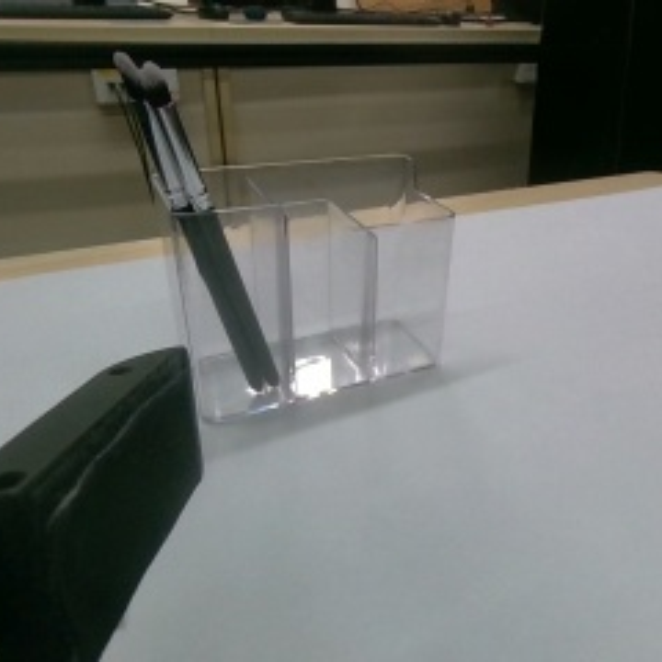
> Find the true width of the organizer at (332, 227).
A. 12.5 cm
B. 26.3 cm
A
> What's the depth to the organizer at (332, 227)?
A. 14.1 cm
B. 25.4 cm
B
